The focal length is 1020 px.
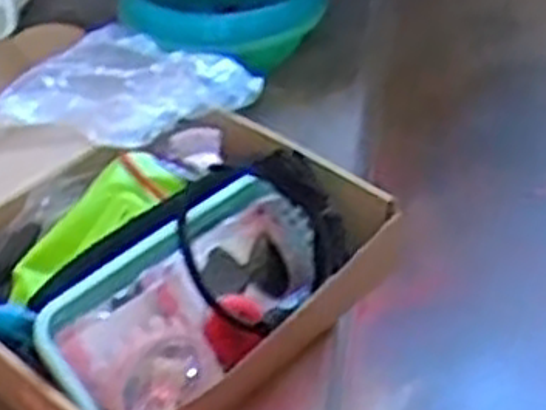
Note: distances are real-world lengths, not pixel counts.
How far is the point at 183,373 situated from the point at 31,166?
13.61 inches

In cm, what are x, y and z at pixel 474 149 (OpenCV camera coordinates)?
(29.4, -8.2, 149.4)

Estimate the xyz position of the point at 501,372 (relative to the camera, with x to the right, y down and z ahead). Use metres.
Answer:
(0.239, 0.174, 1.084)

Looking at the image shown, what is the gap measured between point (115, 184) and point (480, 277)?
527mm

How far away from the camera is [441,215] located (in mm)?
1361

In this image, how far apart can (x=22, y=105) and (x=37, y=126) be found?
0.04 metres

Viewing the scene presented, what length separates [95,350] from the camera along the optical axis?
2.466ft

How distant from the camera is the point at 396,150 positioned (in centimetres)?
145.9

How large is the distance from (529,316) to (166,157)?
1.547 feet

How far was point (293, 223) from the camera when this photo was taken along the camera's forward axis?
894 mm

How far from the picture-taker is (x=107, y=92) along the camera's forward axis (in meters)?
0.99

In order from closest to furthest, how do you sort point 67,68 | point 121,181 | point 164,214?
point 164,214, point 121,181, point 67,68

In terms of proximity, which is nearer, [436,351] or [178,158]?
[178,158]

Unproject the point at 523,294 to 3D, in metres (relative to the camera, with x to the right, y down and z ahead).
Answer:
(0.290, 0.103, 1.197)

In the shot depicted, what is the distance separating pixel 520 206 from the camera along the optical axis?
1329 mm

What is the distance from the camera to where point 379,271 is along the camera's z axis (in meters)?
0.86

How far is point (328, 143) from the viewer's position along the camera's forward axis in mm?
1189

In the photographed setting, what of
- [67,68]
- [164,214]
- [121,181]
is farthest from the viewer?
[67,68]

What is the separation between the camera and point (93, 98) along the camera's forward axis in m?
0.99

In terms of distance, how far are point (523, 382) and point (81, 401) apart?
531mm

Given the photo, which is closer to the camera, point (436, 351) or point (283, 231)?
point (283, 231)

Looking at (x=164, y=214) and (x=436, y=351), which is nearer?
(x=164, y=214)

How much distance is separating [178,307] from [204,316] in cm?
2.2
